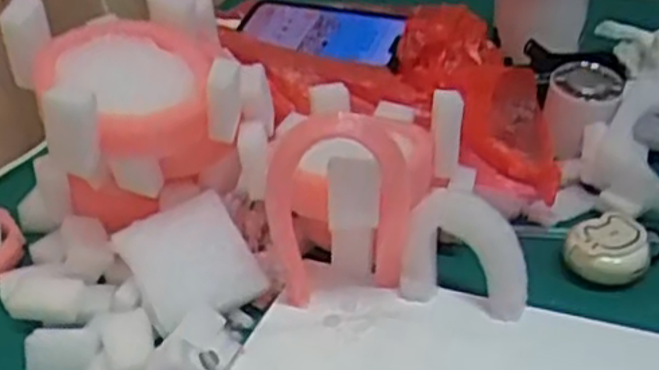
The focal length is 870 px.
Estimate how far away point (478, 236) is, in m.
0.501
